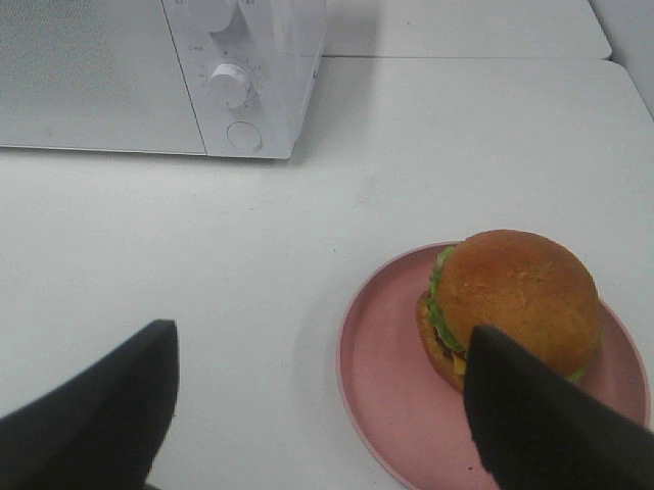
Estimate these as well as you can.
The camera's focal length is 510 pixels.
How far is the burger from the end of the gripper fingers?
21.2 cm
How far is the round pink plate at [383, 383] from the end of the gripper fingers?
26.7 cm
